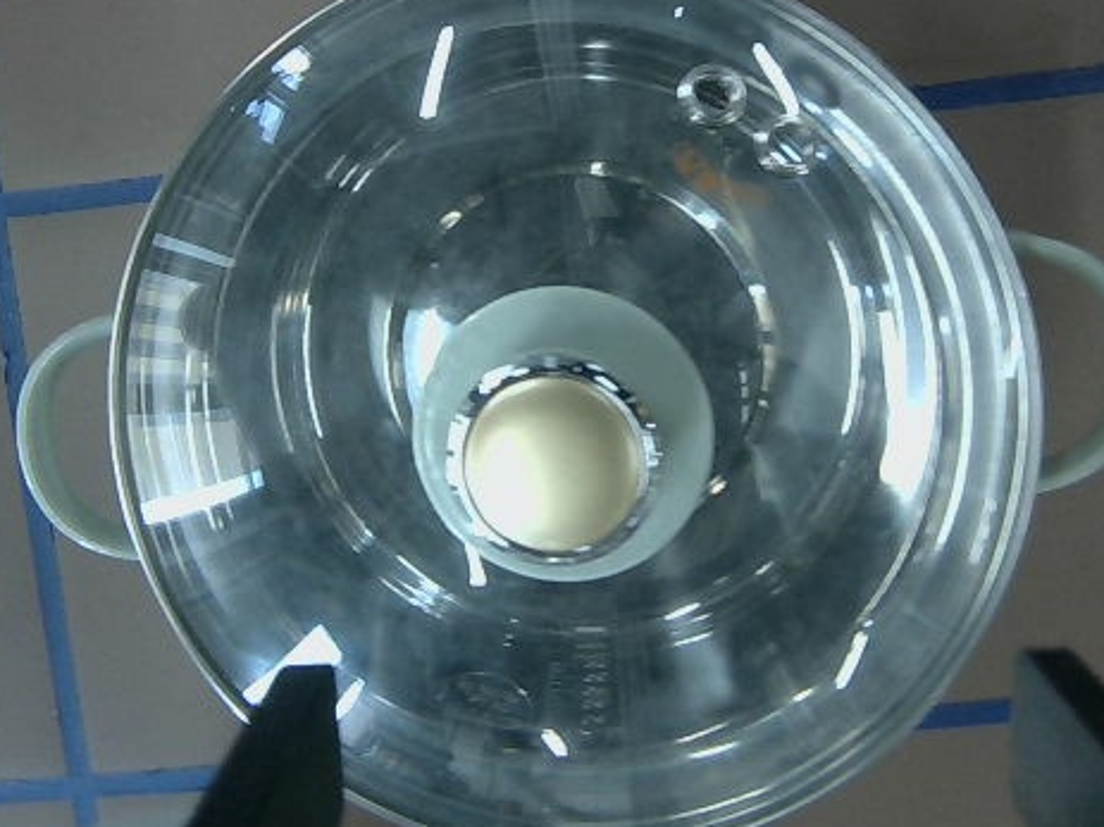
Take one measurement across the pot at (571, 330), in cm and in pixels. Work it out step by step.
True size ~ 23.6 cm
Edge pixels: (205, 125), (951, 675)
Size in pixels = sqrt((951 - 205)**2 + (675 - 125)**2) = 927 px
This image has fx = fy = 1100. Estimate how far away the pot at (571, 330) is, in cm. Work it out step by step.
Distance from the camera = focal length * true size / size in pixels = 1100 * 23.6 / 927 = 28.0 cm
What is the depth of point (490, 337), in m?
0.257
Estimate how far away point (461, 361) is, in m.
0.255
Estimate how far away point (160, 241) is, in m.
0.299
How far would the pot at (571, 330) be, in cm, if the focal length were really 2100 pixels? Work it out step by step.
Distance from the camera = focal length * true size / size in pixels = 2100 * 23.6 / 927 = 53.5 cm
